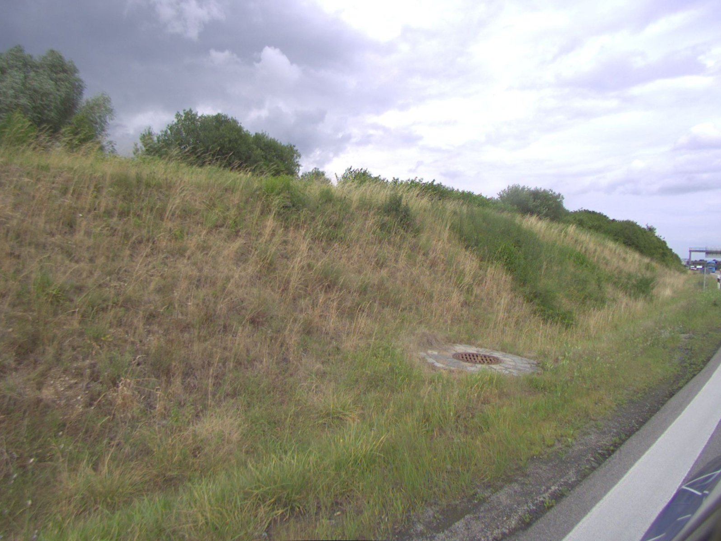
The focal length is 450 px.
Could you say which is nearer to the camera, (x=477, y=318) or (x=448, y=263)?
(x=477, y=318)

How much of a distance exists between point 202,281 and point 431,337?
3.98 meters

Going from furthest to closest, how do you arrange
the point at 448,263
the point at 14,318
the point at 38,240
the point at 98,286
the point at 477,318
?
1. the point at 448,263
2. the point at 477,318
3. the point at 38,240
4. the point at 98,286
5. the point at 14,318

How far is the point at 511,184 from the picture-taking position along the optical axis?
5696 centimetres

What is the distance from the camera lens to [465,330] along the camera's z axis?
30.0 feet

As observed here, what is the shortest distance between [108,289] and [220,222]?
3.37 metres

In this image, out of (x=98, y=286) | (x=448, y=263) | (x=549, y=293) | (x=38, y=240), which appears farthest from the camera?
(x=549, y=293)

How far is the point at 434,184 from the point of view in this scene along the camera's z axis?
1295 inches

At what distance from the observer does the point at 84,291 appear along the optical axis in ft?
17.8

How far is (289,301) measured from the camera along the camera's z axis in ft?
25.4

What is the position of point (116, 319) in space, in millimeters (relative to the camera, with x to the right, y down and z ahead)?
(-3147, 608, 5611)

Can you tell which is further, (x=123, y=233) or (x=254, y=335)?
(x=123, y=233)

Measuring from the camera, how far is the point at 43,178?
705 cm

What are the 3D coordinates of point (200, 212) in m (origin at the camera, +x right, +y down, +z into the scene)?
(-3.18, -1.11, 8.73)

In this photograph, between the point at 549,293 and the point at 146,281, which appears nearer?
the point at 146,281

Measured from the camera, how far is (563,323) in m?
12.8

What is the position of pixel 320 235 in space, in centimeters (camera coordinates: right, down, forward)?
(-94, -80, 1043)

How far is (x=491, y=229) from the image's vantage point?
16625mm

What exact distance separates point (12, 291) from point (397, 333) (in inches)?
217

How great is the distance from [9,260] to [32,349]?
1490 mm

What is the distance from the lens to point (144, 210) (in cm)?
790

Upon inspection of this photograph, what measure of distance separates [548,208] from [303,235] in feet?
165

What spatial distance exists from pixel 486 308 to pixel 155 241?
8.11m
